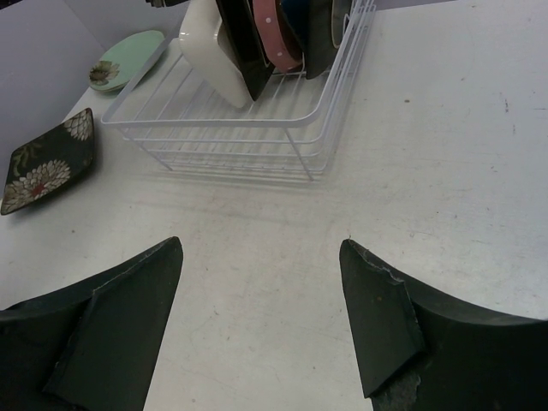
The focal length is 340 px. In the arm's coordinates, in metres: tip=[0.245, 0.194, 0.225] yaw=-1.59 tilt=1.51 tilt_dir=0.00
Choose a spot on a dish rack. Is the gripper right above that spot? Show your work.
Dish rack: pixel (217, 134)
Spot straight below the gripper: (344, 351)
Error right in the image ≈ -0.157 m
Error up in the image ≈ 0.330 m
Image right, in the arm's axes = (cos(yaw), sin(yaw)) = (cos(-1.59), sin(-1.59)) = (-0.019, -1.000)
Image up, in the arm's axes = (-sin(yaw), cos(yaw)) = (1.000, -0.019)
Move = error right * image right + error up * image up = -0.157 * (-0.019, -1.000) + 0.330 * (1.000, -0.019) = (0.333, 0.151) m
Goal = tip + move = (0.245, 0.194) + (0.333, 0.151) = (0.578, 0.345) m
Distance to move = sqrt(0.333^2 + 0.151^2) = 0.366 m
Lined up (within 0.02 m)? 0.366 >= 0.02, so no
